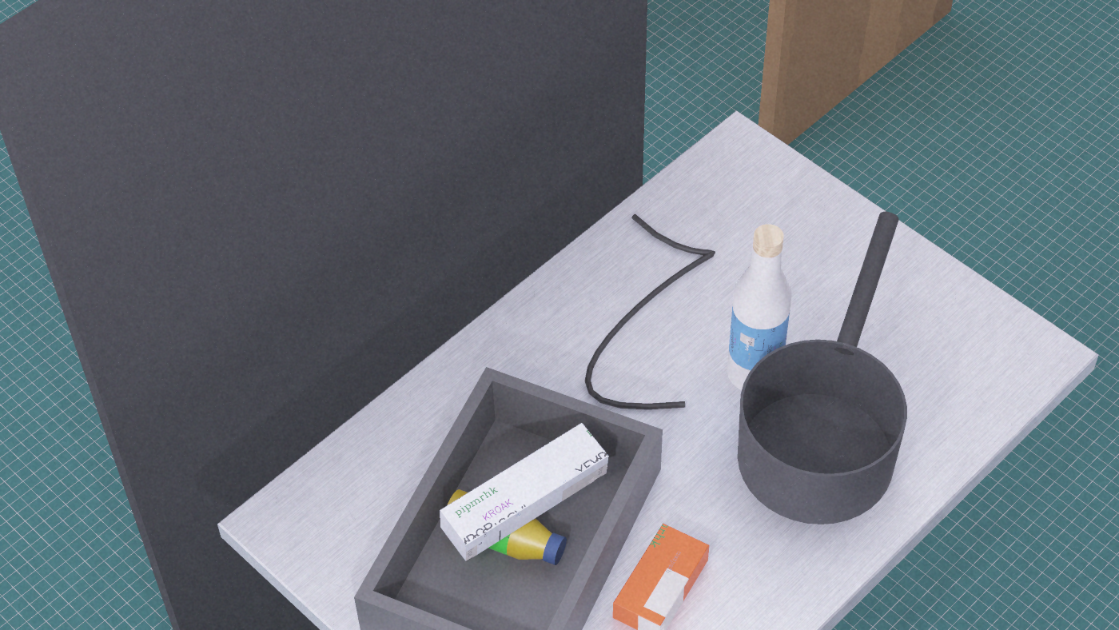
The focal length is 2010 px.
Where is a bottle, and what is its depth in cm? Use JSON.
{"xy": [758, 306], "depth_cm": 206.5}
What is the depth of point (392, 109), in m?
2.185
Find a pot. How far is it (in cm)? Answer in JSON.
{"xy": [825, 415], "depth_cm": 215.6}
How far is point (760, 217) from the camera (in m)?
2.331
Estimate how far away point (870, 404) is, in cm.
214.2
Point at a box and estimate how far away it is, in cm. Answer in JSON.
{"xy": [661, 580], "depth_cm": 200.4}
